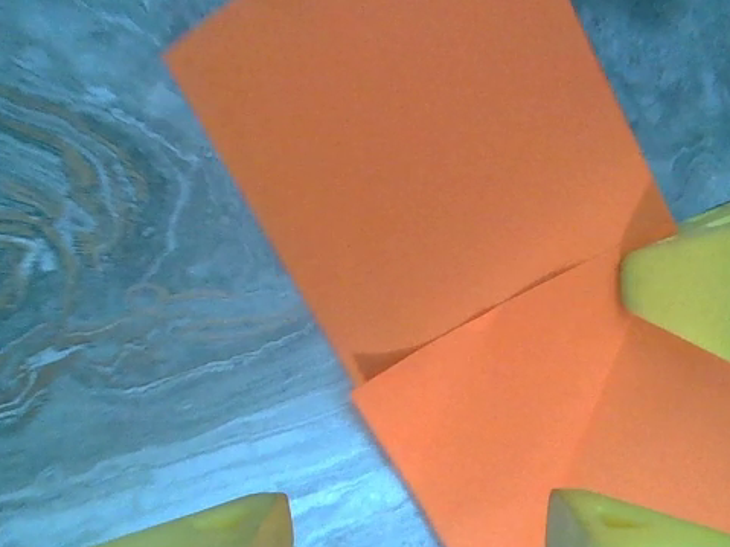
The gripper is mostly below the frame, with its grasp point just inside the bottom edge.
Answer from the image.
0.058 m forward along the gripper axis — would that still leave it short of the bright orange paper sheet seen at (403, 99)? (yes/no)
Yes.
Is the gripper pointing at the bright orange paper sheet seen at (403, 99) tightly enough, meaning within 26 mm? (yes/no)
No.
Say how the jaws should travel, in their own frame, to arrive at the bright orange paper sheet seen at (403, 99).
Left by 0.004 m, up by 0.051 m and forward by 0.099 m.
